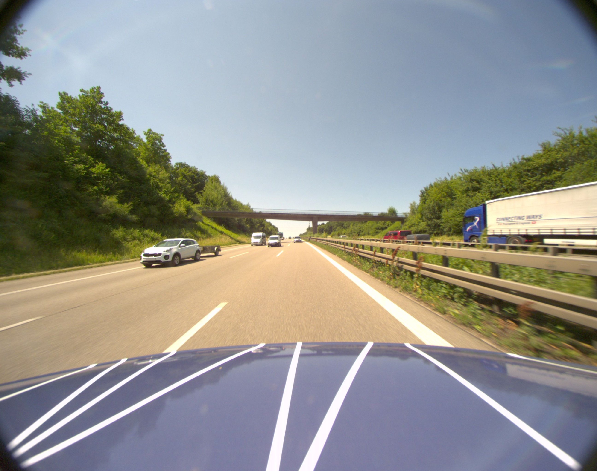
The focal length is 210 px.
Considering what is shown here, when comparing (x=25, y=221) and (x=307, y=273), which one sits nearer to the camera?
(x=307, y=273)

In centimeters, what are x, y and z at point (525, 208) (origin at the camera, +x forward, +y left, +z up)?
(1500, -1616, 214)

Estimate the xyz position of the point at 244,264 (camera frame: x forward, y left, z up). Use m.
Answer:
(12.84, 3.37, -1.65)

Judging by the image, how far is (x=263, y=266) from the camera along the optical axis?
11789 millimetres

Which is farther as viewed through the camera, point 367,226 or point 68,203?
point 367,226

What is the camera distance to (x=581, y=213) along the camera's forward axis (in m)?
12.0

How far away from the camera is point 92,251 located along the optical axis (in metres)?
17.2

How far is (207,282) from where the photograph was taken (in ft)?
27.0

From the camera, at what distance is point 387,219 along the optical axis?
195 ft

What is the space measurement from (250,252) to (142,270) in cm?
1126

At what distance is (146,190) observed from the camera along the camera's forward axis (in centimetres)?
3079

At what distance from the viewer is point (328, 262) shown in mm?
12473

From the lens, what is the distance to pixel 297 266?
11.5 meters

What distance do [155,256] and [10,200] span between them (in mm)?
13484

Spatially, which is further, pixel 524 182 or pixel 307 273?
pixel 524 182

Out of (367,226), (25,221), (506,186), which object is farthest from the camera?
(367,226)

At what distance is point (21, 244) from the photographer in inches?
533

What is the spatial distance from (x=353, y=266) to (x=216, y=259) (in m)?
11.0

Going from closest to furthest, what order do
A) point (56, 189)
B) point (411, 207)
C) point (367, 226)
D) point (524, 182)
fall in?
1. point (56, 189)
2. point (524, 182)
3. point (411, 207)
4. point (367, 226)

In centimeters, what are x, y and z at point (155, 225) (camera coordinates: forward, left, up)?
(3018, 2078, 182)

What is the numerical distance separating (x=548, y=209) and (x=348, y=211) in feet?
143

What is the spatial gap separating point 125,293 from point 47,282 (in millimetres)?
5919

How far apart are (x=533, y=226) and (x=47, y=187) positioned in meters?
38.2
